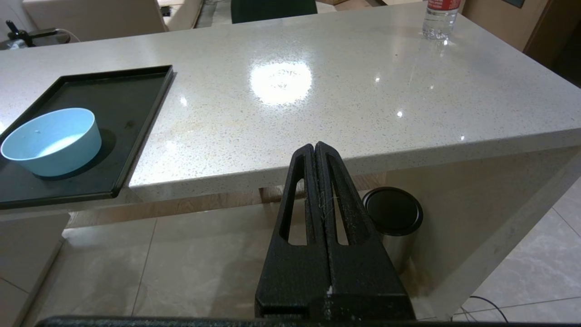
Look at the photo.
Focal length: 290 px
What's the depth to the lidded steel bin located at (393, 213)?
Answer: around 0.96 meters
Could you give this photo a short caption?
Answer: Robot gripper facing a glossy countertop
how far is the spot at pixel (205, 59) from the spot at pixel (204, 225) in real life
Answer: around 0.91 meters
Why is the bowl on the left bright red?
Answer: It isn't red; it's light blue.
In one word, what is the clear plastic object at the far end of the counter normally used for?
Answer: Drinking
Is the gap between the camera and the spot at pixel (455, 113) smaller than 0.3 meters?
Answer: no
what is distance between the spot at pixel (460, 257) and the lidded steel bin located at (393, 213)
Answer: around 0.23 meters
